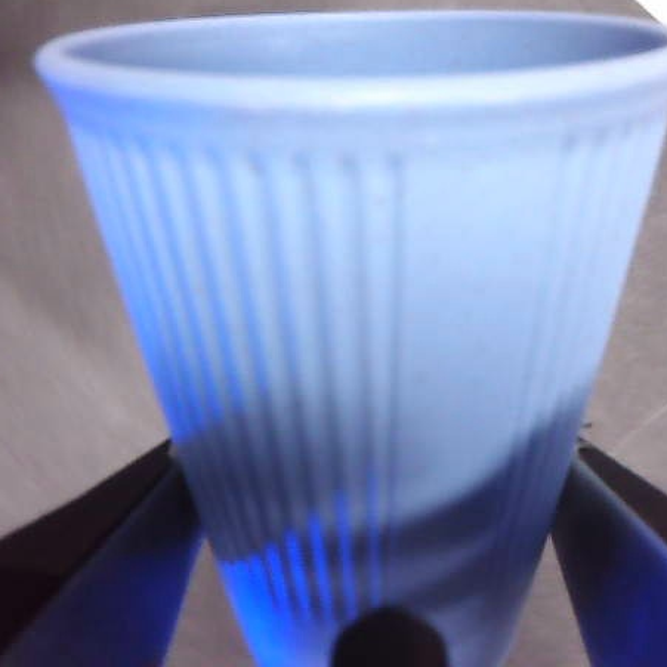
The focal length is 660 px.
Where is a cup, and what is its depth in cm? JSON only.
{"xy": [368, 216], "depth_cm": 5.8}
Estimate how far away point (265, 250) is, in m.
0.061
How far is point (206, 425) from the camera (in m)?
0.079
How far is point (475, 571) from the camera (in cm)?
9.3
